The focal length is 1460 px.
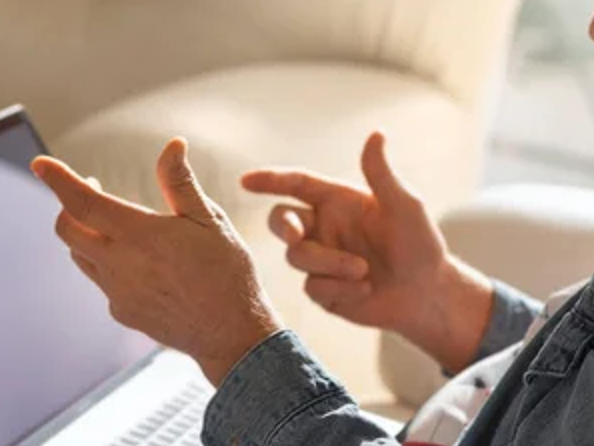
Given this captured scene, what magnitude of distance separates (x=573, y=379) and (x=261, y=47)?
1.28 m

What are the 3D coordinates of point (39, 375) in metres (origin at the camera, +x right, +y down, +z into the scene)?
(-0.22, 0.13, 1.28)

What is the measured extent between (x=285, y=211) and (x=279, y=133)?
0.42 m

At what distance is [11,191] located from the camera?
1.34 m

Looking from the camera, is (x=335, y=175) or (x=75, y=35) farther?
(x=75, y=35)

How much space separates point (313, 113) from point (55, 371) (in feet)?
2.22

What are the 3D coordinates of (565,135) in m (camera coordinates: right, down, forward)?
(0.53, -0.17, 2.89)

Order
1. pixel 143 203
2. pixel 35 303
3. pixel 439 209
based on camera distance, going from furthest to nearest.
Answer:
pixel 439 209
pixel 143 203
pixel 35 303

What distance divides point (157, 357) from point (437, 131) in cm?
70

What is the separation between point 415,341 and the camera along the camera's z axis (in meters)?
1.39

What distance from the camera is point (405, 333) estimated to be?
54.5 inches

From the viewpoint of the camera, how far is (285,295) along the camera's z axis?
1.80m

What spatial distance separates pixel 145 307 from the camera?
3.54 ft

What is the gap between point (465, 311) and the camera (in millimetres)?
1366

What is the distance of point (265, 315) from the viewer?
1.06 m

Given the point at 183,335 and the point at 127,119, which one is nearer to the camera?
the point at 183,335

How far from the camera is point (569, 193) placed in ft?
5.50

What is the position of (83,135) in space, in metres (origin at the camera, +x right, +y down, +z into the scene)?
(-0.26, -0.11, 1.77)

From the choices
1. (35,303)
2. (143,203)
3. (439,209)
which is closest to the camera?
(35,303)

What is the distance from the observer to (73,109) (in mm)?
2189

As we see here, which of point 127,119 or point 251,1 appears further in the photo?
point 251,1

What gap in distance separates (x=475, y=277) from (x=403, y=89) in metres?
0.67

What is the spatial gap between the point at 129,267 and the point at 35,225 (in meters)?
0.30
